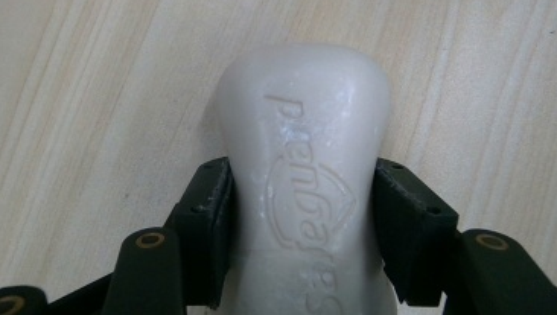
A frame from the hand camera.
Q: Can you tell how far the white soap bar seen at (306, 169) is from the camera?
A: 7.4 cm
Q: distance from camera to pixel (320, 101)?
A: 7.6 cm
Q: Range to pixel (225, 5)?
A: 12.4 cm
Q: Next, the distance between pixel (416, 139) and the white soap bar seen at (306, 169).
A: 6.0 cm
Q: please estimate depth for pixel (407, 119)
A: 11.7 cm
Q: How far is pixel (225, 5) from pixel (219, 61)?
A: 2.2 cm
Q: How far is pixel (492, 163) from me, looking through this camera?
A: 11.4 cm
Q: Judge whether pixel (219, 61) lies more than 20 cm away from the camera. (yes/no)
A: No
